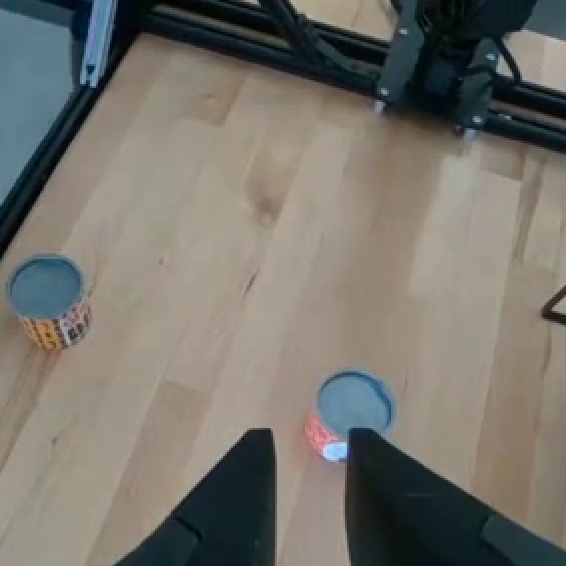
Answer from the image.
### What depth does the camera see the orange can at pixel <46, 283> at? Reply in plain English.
It's 547 mm away.

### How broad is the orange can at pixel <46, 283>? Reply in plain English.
It's about 61 mm across.

